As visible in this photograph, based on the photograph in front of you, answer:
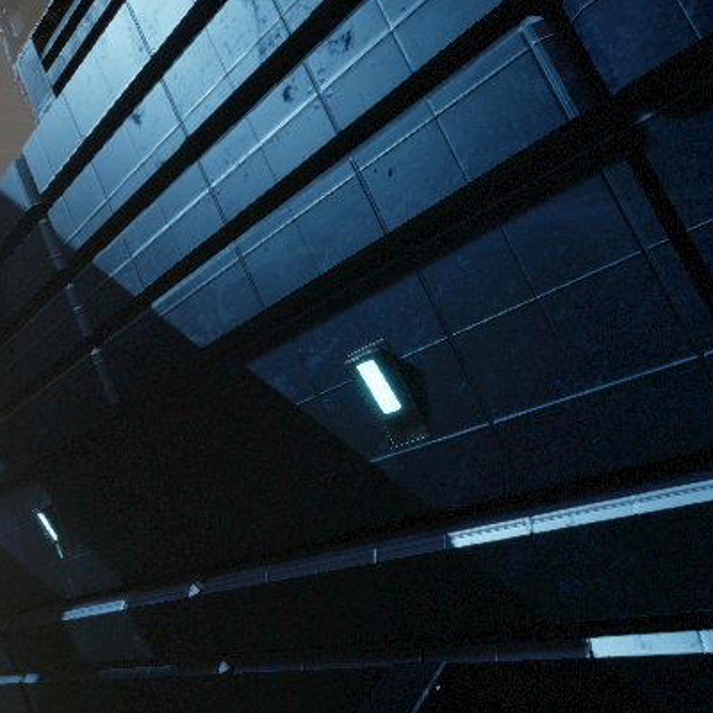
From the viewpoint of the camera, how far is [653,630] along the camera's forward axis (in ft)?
14.1

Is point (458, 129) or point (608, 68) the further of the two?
point (458, 129)

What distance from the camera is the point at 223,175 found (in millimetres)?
5237

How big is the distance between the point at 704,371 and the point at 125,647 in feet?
25.8

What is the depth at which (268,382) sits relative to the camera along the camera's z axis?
228 inches

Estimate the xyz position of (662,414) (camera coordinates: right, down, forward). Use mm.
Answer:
(2014, 365, 3996)

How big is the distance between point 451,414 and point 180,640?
16.1 ft

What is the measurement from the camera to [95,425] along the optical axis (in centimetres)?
761

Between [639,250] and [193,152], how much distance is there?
4103 mm

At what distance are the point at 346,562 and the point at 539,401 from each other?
2.43m

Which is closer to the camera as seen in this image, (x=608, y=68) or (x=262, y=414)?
(x=608, y=68)

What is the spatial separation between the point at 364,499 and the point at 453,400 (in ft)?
4.64

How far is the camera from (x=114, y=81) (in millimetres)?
5740

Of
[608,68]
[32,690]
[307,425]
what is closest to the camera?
[608,68]

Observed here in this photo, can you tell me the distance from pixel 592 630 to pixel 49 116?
7.61 meters

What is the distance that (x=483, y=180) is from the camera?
4.05 meters

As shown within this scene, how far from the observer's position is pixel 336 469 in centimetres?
558

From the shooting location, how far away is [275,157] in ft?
16.0

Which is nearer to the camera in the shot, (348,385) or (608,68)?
(608,68)

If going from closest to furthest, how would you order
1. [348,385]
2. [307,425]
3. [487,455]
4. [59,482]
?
[487,455] < [348,385] < [307,425] < [59,482]

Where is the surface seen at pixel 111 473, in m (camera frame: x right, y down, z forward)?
(-3.37, 1.57, 7.68)

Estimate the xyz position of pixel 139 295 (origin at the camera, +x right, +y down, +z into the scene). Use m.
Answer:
(-2.47, -0.71, 6.27)

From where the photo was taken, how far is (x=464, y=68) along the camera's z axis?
3.95 meters
